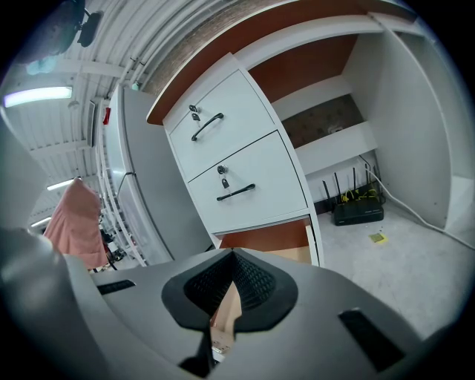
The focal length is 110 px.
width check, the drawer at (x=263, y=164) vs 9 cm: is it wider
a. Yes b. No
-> a
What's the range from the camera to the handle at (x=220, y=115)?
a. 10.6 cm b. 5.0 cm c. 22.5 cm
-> c
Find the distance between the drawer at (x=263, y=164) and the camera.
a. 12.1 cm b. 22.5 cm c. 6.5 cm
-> b
